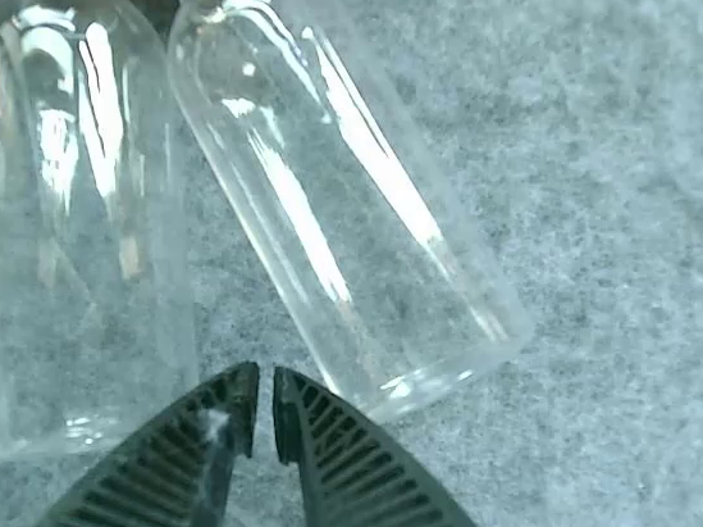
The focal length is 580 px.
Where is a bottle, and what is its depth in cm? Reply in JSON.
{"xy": [405, 309], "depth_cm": 14.0}
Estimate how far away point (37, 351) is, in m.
0.136
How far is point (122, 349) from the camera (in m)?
0.137
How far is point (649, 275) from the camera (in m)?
0.142
